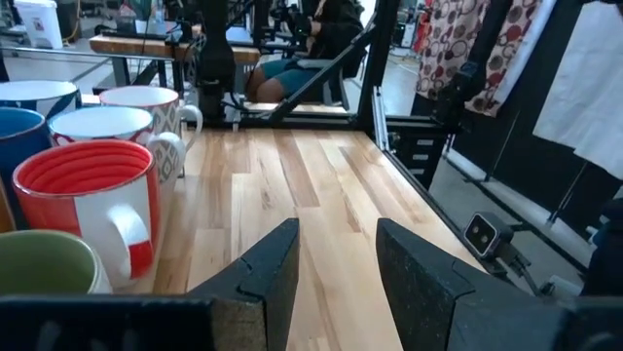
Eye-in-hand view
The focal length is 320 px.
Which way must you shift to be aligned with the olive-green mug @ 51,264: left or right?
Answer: Left, that's it.
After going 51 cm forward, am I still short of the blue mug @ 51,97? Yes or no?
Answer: no
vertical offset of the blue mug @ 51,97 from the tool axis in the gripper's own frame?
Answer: Move 2.2 cm up.
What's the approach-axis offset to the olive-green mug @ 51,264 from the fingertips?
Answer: Approx. 6.4 cm.
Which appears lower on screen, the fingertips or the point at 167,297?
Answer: The point at 167,297 is lower in the picture.
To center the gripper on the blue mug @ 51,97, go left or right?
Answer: I'm going with left.
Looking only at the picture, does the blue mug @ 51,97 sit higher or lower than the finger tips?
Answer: In the picture, the blue mug @ 51,97 appears higher than the finger tips.
